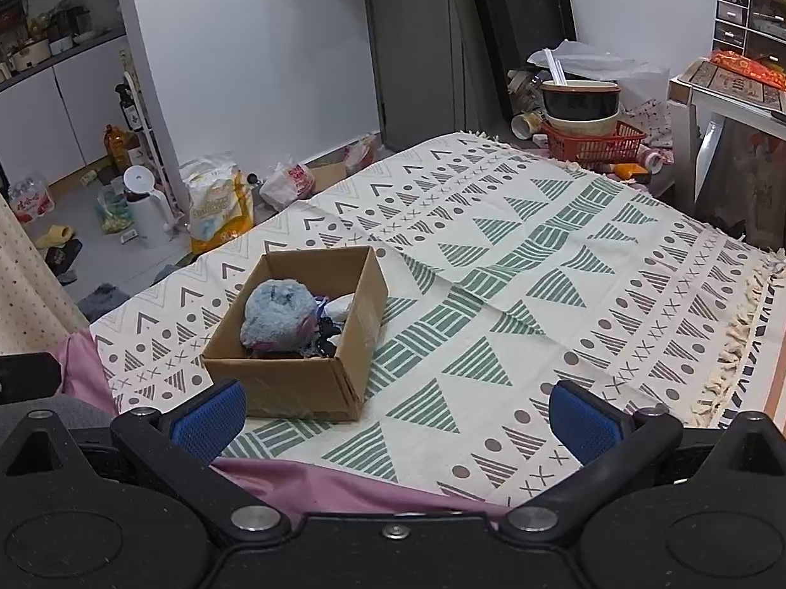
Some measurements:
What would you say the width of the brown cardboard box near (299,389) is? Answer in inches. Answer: 7.1
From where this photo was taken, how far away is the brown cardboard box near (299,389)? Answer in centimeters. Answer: 44.0
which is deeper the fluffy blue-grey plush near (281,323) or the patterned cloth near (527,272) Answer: patterned cloth
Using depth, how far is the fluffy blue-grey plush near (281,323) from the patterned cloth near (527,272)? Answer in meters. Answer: 0.323
